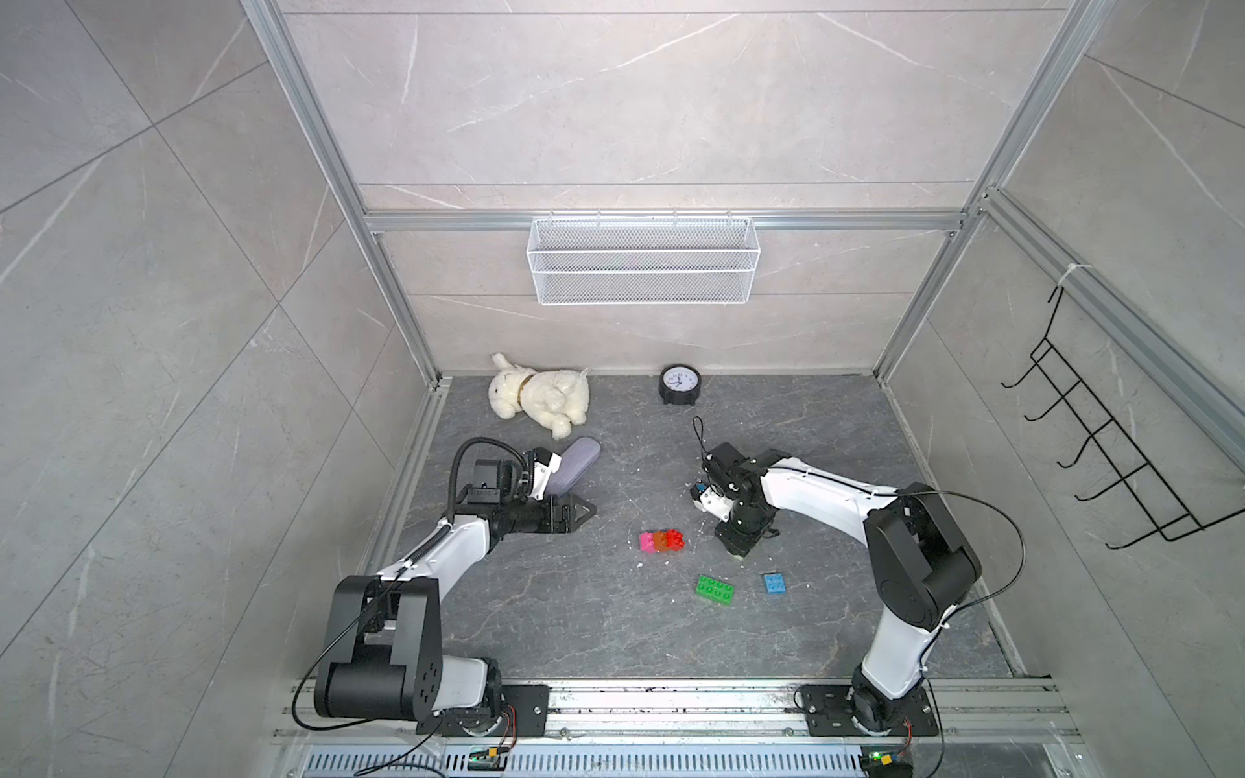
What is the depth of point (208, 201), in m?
0.619
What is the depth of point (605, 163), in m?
0.860
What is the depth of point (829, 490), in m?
0.583
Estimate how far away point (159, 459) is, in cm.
55.9
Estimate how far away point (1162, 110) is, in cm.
61.4
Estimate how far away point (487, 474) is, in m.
0.725
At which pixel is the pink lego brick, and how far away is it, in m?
(646, 542), 0.903 m
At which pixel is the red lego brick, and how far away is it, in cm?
(674, 540), 90.8 cm
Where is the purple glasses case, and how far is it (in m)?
(577, 454), 1.037 m
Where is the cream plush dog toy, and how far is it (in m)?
(556, 399), 1.032 m
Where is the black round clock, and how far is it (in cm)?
(680, 384), 117.4 cm
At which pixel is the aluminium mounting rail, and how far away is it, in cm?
(601, 729), 74.4 cm
